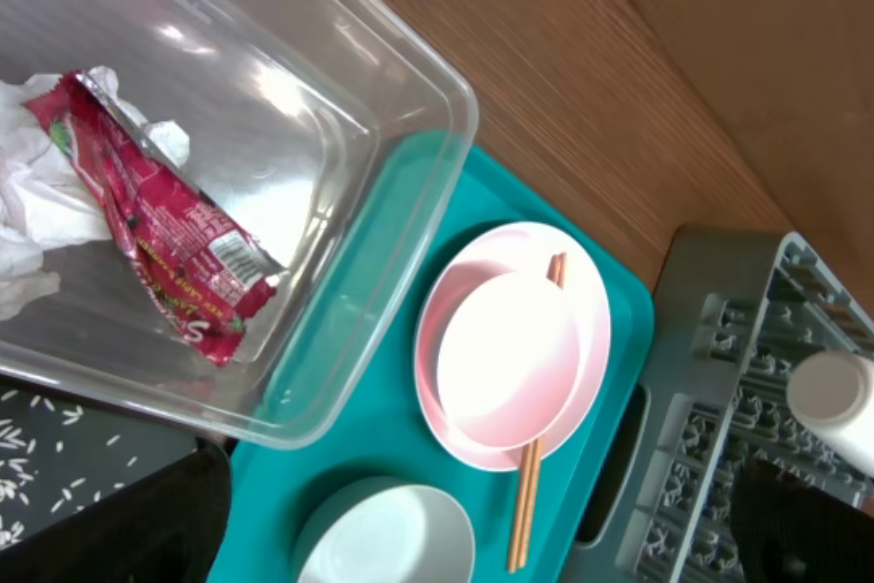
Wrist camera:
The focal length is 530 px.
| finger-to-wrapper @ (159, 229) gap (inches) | 8.6 |
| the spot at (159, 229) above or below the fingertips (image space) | above |
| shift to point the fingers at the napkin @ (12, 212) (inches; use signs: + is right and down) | [-7.6, -0.3] |
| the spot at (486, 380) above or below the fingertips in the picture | above |
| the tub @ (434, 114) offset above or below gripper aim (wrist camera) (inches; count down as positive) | -1.4 |
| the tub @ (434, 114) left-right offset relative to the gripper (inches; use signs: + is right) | -1.0 |
